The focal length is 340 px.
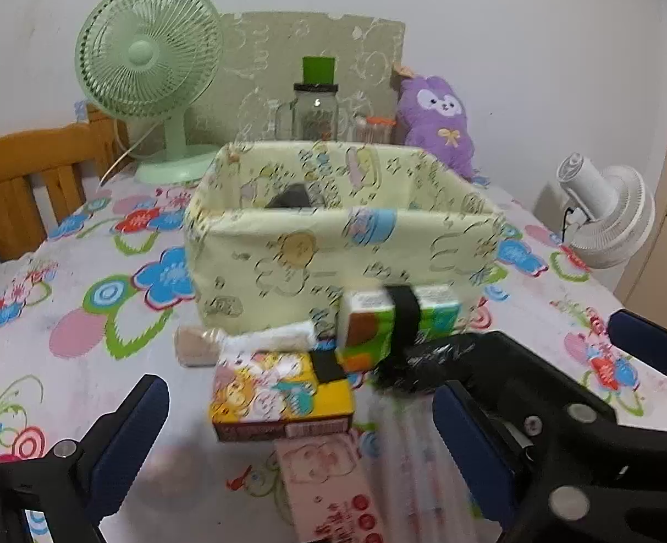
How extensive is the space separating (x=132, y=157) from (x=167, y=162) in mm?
173

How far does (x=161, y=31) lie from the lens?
1.013 ft

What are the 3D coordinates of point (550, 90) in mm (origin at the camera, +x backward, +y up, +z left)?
(-629, 452, -556)

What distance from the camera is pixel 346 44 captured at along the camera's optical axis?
21.67 inches

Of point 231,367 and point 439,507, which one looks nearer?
point 439,507

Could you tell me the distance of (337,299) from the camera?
210 millimetres

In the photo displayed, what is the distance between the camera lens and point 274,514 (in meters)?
0.134

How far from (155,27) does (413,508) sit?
534mm

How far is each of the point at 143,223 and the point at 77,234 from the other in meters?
0.095

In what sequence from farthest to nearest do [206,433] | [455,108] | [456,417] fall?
[455,108] > [206,433] > [456,417]

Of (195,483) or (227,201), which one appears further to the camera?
(227,201)

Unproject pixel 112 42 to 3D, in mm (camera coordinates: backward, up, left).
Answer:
(-297, 309, 279)

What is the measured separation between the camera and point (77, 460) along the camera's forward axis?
55 millimetres

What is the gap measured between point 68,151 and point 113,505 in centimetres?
75.2

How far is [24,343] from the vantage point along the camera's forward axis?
189 mm

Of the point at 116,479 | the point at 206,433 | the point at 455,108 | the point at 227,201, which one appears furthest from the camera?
the point at 455,108

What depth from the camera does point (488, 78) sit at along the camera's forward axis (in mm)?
611

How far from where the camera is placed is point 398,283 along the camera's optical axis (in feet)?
0.685

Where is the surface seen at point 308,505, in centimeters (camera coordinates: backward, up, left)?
(-13.2, -11.0, 0.9)

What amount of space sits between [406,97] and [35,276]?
0.643 m

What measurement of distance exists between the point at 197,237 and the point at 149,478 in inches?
5.31

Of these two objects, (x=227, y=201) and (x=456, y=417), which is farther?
(x=227, y=201)

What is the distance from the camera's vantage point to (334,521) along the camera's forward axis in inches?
4.95
